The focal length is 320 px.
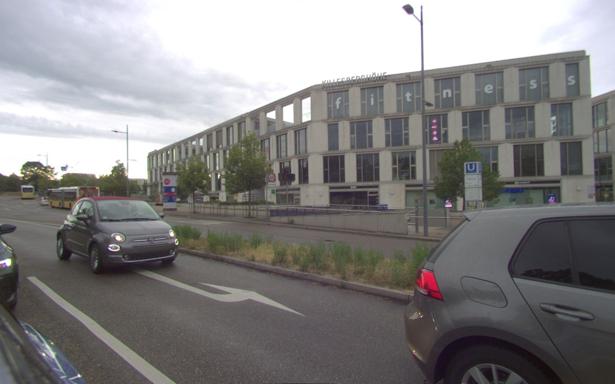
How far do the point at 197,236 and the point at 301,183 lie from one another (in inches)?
1269

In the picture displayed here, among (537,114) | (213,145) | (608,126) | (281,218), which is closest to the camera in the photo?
(281,218)

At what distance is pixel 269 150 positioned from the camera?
4879 centimetres

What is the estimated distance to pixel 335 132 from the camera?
43.6m

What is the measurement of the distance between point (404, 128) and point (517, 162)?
1237 centimetres

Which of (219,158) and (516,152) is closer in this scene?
(516,152)

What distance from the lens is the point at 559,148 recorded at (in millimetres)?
32857

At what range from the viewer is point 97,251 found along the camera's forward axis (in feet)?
20.2

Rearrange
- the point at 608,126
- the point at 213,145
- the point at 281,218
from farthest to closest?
1. the point at 213,145
2. the point at 608,126
3. the point at 281,218

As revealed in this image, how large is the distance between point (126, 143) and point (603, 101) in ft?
218

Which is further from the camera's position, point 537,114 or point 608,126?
point 608,126

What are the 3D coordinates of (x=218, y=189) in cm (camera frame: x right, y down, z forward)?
(-1644, -31, 6212)

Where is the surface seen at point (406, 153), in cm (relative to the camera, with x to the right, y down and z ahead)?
(1252, -443, 3860)

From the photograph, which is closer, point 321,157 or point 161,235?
point 161,235

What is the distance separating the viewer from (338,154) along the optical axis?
3976cm

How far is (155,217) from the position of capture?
7701mm

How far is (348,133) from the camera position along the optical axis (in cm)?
3951

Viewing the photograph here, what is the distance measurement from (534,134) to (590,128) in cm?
474

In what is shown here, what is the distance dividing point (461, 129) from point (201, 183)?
28322mm

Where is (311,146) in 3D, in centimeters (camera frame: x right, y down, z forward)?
(107, -553, 4091)

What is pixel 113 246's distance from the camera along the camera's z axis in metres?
6.26

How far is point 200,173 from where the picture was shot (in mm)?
29847

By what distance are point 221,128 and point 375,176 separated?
33.2 metres
